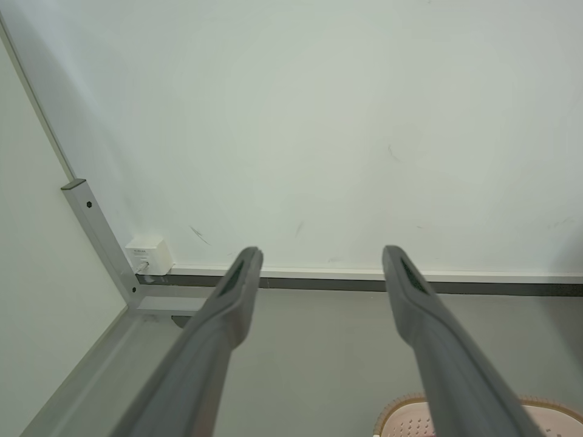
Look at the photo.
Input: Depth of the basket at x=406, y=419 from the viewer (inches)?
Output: about 14.7 inches
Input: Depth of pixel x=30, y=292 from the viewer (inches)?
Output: about 19.2 inches
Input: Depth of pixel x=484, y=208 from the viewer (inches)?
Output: about 22.6 inches
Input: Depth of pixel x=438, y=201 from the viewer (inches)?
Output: about 23.0 inches
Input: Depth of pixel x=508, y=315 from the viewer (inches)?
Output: about 24.1 inches
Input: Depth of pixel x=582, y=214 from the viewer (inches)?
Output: about 21.4 inches
